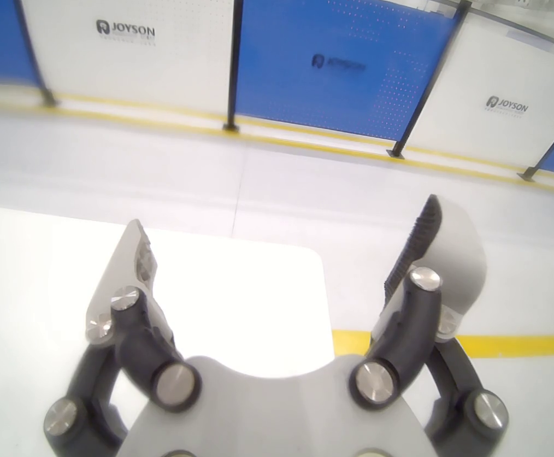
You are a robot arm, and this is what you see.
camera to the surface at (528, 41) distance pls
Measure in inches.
Approximately 63.2 in.
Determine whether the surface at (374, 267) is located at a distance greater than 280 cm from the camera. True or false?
False.
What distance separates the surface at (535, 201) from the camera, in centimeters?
Approximately 203.5 cm.
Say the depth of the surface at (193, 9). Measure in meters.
Approximately 1.516 m.
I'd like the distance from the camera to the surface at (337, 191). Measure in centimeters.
Approximately 170.1 cm.
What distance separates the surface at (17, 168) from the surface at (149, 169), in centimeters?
Approximately 71.5 cm.
